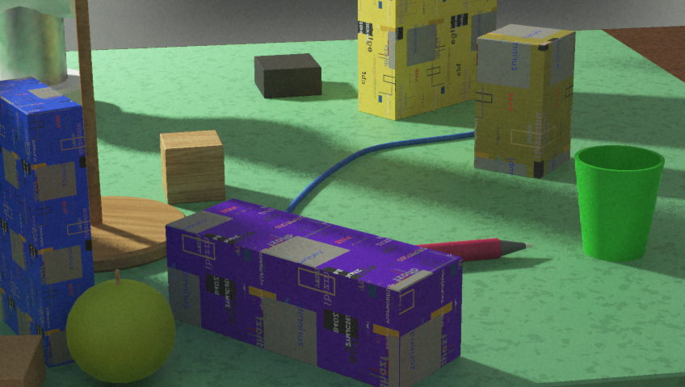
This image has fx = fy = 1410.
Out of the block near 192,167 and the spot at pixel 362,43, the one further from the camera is the spot at pixel 362,43.
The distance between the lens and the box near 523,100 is 1.29m.
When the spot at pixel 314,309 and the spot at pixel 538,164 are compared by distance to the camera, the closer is the spot at pixel 314,309.
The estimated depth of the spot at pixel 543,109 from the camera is 1.28m.
